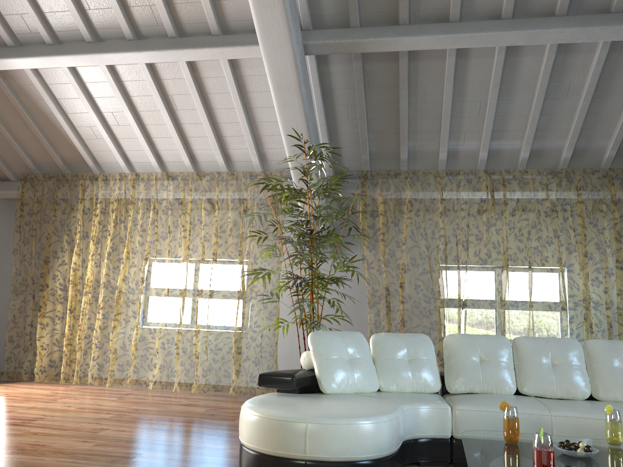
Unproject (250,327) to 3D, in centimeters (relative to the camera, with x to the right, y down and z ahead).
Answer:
(-148, 230, 1323)

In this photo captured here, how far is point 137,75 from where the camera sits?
5565 mm

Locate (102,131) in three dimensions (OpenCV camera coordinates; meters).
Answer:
(-2.41, -1.17, 6.22)

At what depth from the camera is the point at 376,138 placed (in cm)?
591

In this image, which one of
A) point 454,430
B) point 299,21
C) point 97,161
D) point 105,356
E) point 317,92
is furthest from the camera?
point 105,356

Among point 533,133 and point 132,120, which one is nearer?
point 533,133

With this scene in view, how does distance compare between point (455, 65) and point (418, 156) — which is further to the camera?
point (418, 156)

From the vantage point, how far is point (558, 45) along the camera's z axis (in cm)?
475

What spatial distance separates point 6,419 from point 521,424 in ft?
12.2

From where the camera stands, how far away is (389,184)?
12.4m

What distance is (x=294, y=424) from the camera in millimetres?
2684

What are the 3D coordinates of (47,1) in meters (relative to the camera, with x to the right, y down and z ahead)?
(-2.44, -2.14, 4.98)

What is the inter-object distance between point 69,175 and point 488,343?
14.8m

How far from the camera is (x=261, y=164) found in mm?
6412

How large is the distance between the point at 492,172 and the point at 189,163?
24.3ft

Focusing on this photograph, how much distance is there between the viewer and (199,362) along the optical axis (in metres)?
13.5

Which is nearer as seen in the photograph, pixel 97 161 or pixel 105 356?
pixel 97 161

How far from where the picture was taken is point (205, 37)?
16.4 ft

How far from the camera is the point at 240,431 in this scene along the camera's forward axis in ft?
9.61

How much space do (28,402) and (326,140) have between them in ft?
12.8

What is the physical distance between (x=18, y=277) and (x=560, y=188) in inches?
590

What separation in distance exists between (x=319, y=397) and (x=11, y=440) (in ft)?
6.67

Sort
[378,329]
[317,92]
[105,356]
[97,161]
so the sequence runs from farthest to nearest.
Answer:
[105,356] > [378,329] > [97,161] > [317,92]
